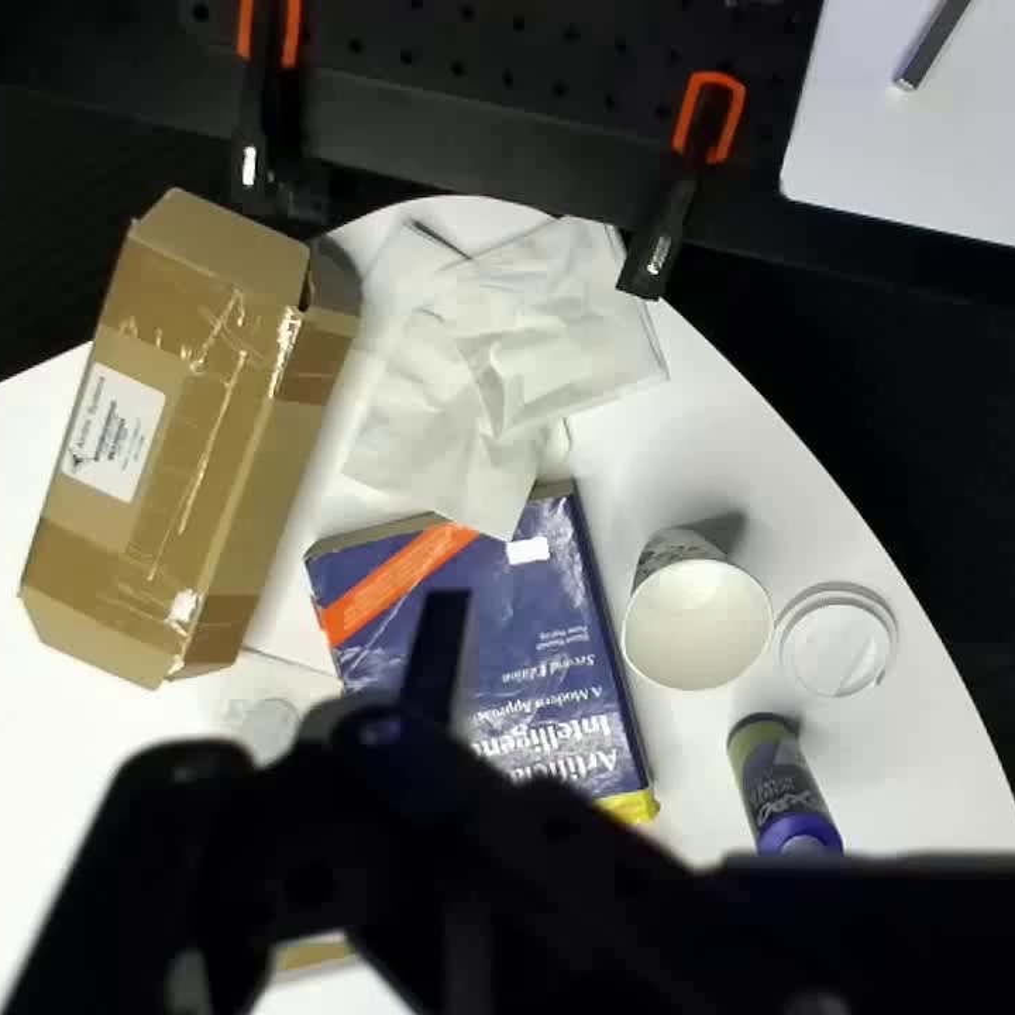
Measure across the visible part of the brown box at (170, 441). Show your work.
Physical span: about 14.2 cm
Opposite edges: (75, 407), (297, 487)
Span in pixels = sqrt((297 - 75)^2 + (487 - 407)^2) = 236 px
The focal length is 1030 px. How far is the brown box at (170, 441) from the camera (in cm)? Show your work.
Depth = focal length * physical span / span in pixels = 1030 * 14.2 / 236 = 62.0 cm
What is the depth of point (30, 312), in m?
1.414
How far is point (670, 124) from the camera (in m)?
0.573
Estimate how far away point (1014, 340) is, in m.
1.370
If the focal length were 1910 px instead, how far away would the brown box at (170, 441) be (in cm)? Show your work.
Depth = focal length * physical span / span in pixels = 1910 * 14.2 / 236 = 114.9 cm
